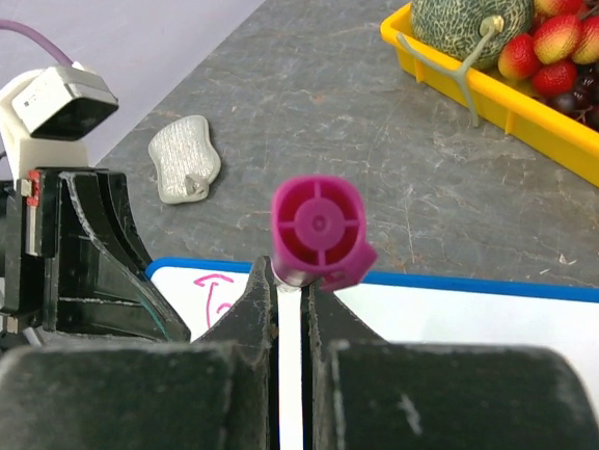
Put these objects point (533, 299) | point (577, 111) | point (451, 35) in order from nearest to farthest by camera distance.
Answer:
point (533, 299), point (577, 111), point (451, 35)

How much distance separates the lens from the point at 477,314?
0.185m

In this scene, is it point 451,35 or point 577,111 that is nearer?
point 577,111

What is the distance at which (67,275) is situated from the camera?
0.243 m

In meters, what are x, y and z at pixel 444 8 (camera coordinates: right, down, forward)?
(0.137, -0.204, 0.379)

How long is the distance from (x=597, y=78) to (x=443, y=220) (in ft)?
0.583

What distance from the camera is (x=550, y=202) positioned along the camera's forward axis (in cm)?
35.2

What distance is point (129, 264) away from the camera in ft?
0.816

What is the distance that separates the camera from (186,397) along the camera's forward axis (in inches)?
1.42

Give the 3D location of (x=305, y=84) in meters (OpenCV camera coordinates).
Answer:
(0.008, -0.189, 0.544)

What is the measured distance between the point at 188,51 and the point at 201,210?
0.382 metres

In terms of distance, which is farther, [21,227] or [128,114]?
[128,114]

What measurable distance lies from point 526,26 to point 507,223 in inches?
7.71

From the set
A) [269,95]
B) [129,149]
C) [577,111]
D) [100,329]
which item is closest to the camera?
[100,329]

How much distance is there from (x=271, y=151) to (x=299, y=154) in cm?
4.0

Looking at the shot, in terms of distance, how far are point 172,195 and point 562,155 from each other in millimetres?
412

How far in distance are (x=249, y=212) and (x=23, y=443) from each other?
1.422 feet

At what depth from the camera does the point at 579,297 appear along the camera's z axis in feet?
0.560

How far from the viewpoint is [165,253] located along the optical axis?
471mm

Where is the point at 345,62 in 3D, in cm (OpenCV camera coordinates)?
(6.1, -21.7, 54.1)

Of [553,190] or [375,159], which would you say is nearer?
[553,190]

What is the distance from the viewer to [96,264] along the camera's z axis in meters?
0.247

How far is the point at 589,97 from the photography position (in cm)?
35.3
